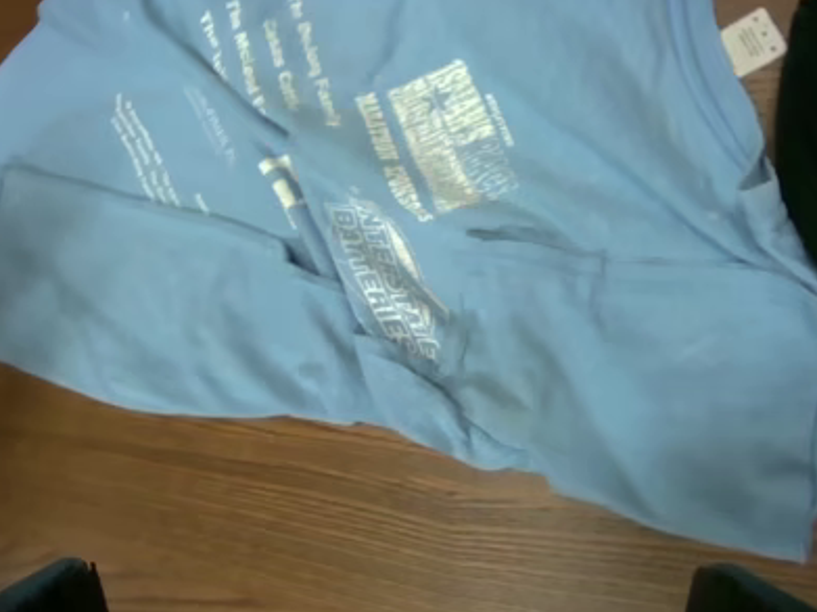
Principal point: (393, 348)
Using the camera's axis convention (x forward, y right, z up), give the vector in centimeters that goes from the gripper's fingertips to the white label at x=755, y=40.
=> (23.4, 17.8, 18.5)
